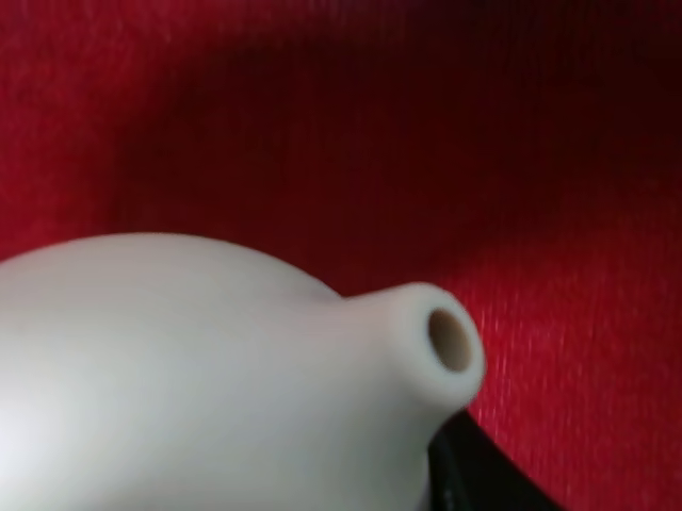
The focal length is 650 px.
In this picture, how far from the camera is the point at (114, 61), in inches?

5.8 inches

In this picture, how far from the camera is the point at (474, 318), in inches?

6.6 inches

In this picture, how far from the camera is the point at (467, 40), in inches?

6.0 inches

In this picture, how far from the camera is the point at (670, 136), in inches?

6.3 inches

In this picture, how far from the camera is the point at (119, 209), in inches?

6.1 inches

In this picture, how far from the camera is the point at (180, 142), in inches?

6.0 inches

